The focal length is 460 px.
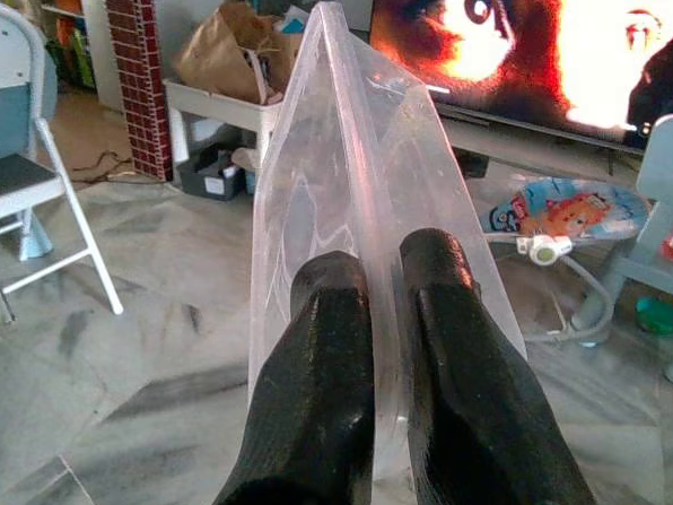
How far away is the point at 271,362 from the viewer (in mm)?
67

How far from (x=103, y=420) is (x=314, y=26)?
98.5cm

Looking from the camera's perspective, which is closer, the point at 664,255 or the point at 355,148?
the point at 355,148

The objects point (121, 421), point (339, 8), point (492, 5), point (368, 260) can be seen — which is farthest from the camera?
point (492, 5)

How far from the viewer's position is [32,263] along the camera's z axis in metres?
1.289

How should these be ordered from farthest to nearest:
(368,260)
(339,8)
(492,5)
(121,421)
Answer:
(492,5), (121,421), (339,8), (368,260)

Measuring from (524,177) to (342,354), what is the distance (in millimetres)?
1423

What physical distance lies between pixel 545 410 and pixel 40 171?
3.761 ft

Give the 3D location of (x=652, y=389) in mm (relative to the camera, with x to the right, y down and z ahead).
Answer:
(759, 328, 1074)

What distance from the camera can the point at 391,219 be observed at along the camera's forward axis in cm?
9.8

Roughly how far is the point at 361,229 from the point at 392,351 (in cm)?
2.7

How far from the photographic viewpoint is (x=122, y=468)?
85.4cm

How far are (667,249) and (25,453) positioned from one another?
4.798ft

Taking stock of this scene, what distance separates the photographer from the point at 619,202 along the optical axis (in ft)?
3.968

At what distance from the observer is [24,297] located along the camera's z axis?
118.1 centimetres

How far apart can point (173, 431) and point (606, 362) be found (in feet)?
3.400

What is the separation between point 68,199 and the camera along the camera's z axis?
100.8cm

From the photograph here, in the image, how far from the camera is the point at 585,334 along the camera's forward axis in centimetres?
113.2

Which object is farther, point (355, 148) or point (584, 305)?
point (584, 305)

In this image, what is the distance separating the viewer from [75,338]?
42.73 inches

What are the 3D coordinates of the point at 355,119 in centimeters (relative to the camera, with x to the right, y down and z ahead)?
(0.5, -3.5, 12.0)

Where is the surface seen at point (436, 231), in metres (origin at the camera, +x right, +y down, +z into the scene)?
(0.020, -0.004, 0.091)
